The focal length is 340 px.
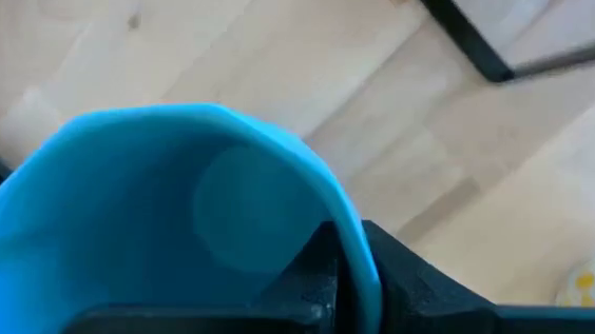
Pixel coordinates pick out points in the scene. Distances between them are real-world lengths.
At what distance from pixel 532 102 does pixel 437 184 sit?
0.057 metres

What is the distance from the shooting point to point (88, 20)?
0.163 metres

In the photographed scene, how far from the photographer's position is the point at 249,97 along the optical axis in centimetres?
16.2

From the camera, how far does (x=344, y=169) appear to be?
0.162m

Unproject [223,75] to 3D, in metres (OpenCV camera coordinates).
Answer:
(-0.034, -0.043, 0.162)

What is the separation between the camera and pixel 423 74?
0.155 metres

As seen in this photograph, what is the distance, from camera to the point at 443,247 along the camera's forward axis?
163 millimetres

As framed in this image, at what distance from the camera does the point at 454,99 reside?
0.509 feet

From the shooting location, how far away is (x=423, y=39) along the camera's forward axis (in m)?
0.153

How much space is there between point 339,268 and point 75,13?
0.170 m

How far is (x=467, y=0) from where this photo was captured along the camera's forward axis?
0.492 ft

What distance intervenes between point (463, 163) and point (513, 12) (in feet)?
0.234

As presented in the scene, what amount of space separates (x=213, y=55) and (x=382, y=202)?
105 mm

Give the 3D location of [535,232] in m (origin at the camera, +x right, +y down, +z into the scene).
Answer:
(0.116, 0.032, 0.159)

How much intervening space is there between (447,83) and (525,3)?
1.91 inches

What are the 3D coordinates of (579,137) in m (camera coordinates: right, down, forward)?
(0.133, -0.014, 0.153)

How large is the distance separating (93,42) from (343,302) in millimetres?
164

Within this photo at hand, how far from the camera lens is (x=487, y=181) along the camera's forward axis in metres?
0.158
